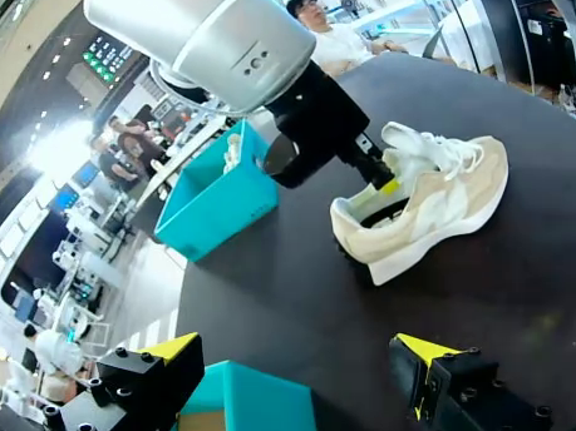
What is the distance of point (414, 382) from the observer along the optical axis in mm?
75

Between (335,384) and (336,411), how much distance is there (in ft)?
0.121

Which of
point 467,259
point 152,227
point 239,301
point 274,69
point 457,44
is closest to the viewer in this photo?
point 274,69

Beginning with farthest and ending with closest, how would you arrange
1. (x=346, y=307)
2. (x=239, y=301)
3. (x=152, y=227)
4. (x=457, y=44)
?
(x=152, y=227), (x=457, y=44), (x=239, y=301), (x=346, y=307)

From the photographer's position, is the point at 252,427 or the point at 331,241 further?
the point at 331,241

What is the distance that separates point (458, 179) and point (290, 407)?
33.0 centimetres

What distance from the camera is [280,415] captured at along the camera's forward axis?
0.216 meters

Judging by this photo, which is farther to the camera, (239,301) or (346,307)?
(239,301)

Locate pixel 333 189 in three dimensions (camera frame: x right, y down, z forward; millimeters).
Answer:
(91, -53, 531)

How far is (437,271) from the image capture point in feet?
0.963

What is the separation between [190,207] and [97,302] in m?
5.166

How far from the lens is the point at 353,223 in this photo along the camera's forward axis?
29.0 cm

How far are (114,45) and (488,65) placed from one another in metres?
7.536

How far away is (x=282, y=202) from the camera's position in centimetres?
61.1

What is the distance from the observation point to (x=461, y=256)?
284 millimetres

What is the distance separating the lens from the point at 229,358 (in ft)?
1.306

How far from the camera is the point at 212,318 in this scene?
495mm

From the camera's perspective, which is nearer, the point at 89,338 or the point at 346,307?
the point at 346,307

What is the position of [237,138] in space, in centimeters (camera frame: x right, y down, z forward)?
(-15.2, -23.4, 77.1)

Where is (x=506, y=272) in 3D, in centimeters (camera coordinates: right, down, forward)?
(25.7, 6.1, 23.0)

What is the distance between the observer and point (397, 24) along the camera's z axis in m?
3.660

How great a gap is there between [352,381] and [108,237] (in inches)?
240.41

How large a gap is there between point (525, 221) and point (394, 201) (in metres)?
0.192
